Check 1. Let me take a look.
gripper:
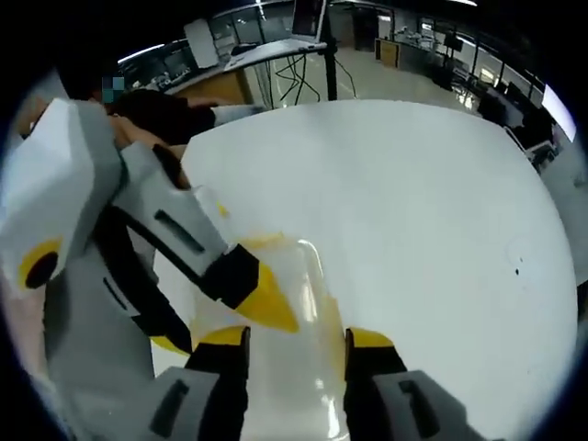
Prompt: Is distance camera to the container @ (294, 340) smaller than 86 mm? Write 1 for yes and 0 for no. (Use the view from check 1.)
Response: 0

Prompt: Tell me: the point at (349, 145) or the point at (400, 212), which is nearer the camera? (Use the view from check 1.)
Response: point at (400, 212)

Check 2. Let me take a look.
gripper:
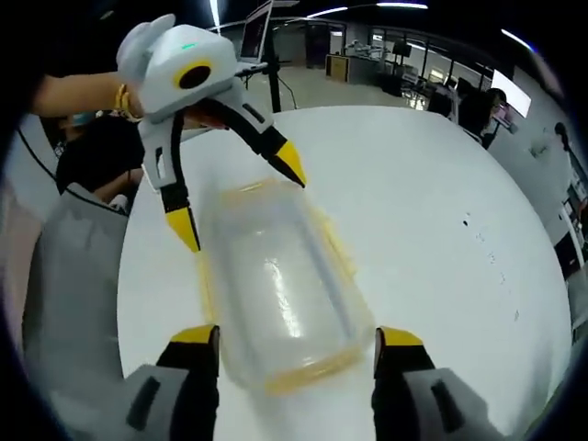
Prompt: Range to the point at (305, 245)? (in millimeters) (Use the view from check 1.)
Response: 229

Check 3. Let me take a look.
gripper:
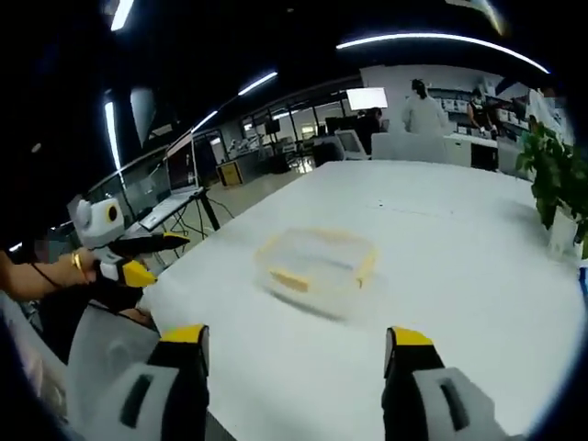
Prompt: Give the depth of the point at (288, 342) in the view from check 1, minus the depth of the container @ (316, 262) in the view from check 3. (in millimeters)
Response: -200

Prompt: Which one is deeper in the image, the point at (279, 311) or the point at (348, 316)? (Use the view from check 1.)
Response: point at (348, 316)

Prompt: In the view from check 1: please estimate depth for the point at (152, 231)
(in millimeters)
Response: 66

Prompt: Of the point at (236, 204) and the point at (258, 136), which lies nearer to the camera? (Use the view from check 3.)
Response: point at (236, 204)

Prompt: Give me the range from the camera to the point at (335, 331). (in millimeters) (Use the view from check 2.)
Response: 178

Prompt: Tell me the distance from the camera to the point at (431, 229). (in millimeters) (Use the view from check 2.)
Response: 242

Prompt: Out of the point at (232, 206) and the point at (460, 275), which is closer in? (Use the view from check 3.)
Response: point at (460, 275)

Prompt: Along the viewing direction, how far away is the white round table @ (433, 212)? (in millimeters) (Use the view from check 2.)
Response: 261

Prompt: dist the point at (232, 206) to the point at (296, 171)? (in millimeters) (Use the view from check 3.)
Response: 1854

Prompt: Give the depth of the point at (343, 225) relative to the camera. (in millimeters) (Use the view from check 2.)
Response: 250

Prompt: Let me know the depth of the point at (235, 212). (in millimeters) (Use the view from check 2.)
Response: 268

